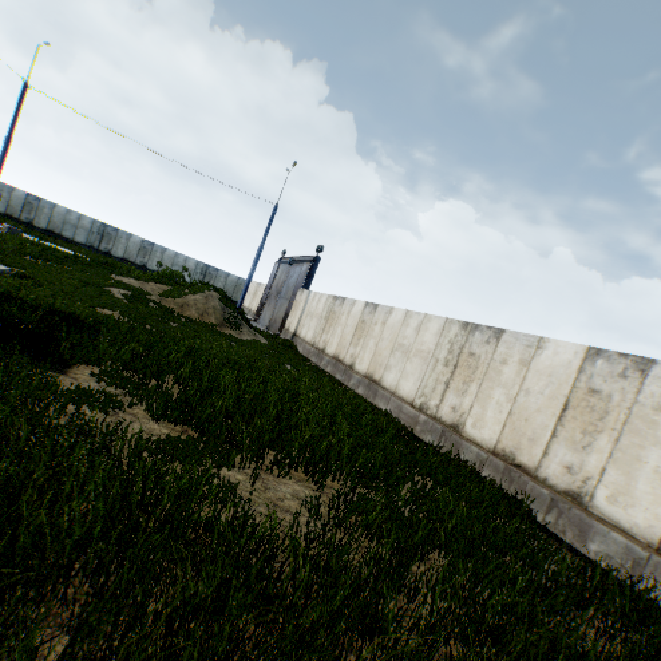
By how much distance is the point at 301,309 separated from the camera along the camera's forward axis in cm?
2712

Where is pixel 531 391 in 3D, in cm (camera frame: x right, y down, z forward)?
(452, 140, 964)

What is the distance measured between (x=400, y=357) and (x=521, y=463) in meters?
6.27

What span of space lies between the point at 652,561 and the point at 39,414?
8.78 m

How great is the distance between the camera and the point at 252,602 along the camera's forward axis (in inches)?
124

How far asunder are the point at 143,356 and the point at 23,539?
7.59 metres

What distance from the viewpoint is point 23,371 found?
581 cm

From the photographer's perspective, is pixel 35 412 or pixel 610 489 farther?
pixel 610 489

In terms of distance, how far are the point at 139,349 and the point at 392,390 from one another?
8.42 m

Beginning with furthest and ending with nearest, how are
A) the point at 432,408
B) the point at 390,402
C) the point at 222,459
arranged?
the point at 390,402 → the point at 432,408 → the point at 222,459

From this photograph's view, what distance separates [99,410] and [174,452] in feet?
4.77

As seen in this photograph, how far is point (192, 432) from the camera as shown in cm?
642

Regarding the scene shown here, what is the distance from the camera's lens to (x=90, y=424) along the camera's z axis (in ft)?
16.2

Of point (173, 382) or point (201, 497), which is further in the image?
point (173, 382)

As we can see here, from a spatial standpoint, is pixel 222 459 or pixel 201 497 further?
pixel 222 459

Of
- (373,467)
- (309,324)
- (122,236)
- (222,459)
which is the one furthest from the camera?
(122,236)

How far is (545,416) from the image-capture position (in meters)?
9.10

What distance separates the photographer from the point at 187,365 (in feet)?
30.5

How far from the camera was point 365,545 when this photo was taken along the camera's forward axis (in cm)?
500

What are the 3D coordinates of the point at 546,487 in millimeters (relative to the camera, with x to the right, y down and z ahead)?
(4316, 3164, 8483)

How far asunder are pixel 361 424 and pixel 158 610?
23.1ft

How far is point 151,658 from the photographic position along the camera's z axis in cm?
217

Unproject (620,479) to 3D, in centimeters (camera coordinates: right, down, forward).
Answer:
(501, 260, 738)
